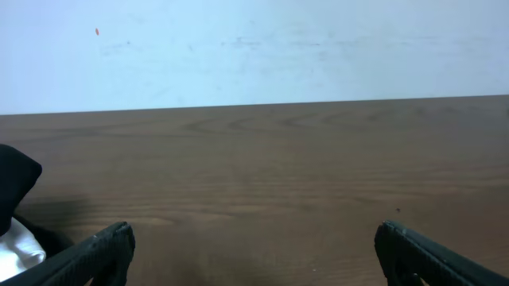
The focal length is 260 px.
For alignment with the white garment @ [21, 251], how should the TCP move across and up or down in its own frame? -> It's 6.9 inches left and 3.4 inches down in the gripper's frame.
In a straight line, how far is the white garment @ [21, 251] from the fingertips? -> About 8.1 inches.
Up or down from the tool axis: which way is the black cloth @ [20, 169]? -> To aim directly at the black cloth @ [20, 169], the end effector must shift, in its own frame, down.
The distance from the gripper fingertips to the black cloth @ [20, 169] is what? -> 9.0 inches away.
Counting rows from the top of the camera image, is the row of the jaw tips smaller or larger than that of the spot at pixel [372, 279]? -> The row number is smaller for the jaw tips.
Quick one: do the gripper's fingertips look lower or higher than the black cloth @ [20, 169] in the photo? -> In the photo, the gripper's fingertips appear lower than the black cloth @ [20, 169].
